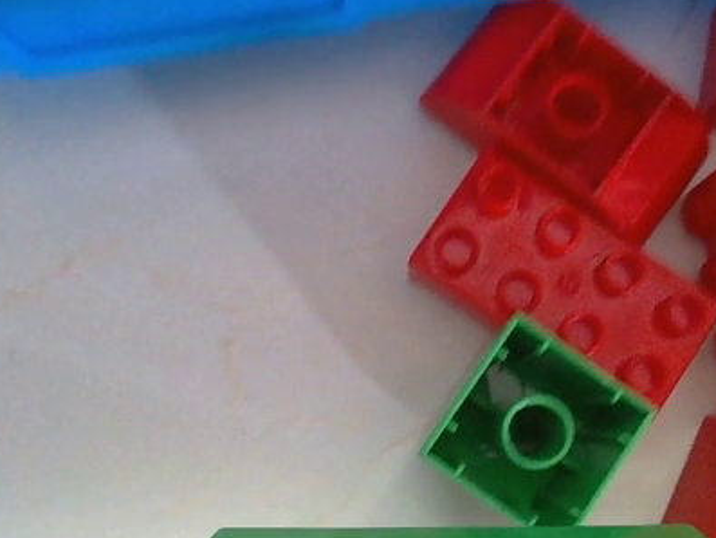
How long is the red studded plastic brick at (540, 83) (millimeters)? 58 millimeters
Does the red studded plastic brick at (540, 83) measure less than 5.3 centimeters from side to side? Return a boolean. true
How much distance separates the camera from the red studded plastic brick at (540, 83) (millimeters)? 156 millimeters
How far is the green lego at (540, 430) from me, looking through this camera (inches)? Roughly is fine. 5 inches
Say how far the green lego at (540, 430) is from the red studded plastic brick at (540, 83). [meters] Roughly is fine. 0.08 meters
